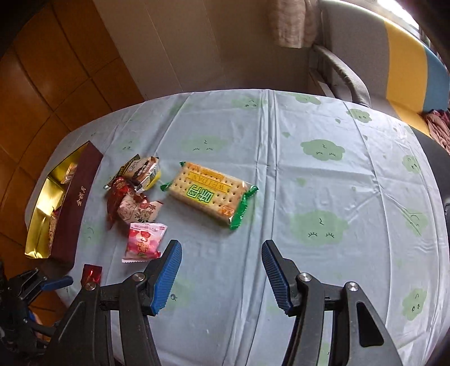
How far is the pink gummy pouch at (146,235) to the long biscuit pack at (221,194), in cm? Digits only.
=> 9
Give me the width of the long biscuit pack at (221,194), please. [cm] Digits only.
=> 5
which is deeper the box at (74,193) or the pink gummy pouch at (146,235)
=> box
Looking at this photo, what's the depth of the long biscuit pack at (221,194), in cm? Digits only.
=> 19
